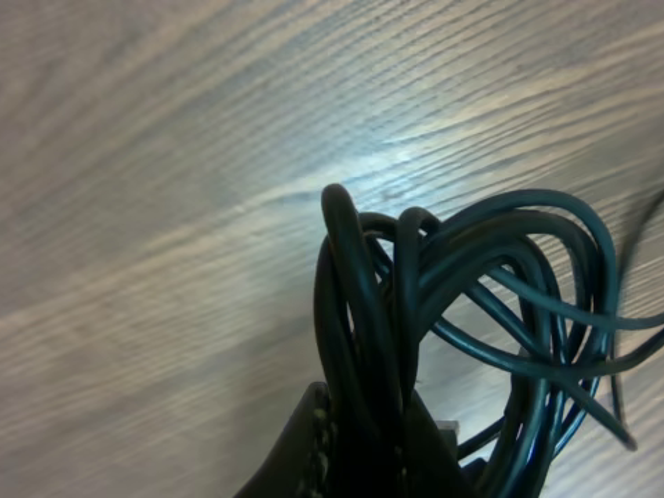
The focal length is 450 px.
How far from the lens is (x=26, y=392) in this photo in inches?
10.23

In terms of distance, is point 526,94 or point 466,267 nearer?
point 466,267

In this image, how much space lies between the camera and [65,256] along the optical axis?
265 mm

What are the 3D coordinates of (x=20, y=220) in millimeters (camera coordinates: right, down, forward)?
(-174, -16, 267)

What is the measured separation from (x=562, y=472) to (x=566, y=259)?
4.86 inches

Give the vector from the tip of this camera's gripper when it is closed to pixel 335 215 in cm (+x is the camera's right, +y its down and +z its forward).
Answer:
(-0.7, -4.1, 0.0)

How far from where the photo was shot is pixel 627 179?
257 millimetres

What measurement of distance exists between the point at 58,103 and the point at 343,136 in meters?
0.164

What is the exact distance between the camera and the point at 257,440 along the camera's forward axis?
0.253 metres

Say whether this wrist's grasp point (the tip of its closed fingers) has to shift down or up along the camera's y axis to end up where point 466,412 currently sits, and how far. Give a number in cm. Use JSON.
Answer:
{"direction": "down", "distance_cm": 6.0}

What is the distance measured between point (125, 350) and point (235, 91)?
15.9 cm

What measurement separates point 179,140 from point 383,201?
0.404 feet

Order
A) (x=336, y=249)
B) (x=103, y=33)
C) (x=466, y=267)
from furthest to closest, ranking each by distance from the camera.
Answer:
(x=103, y=33), (x=466, y=267), (x=336, y=249)

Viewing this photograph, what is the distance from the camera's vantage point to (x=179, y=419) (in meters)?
0.256

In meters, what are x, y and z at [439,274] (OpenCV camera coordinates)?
(0.026, 0.006, 0.108)

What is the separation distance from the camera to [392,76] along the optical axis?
26.6cm

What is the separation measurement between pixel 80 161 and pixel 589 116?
0.989ft

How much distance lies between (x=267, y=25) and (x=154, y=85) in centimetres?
7.5

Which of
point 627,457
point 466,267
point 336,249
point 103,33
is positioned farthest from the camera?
point 103,33

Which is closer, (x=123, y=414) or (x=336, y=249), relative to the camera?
(x=336, y=249)

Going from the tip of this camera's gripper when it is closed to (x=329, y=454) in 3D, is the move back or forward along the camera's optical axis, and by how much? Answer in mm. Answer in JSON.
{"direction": "back", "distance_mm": 23}

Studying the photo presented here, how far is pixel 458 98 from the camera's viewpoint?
0.865 ft

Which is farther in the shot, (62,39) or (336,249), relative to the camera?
(62,39)

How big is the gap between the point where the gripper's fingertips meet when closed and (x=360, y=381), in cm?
1.1

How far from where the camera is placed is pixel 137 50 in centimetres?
27.2

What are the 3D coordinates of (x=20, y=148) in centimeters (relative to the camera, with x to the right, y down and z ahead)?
(-17.6, -5.7, 27.0)

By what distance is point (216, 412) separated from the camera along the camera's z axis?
0.838 feet
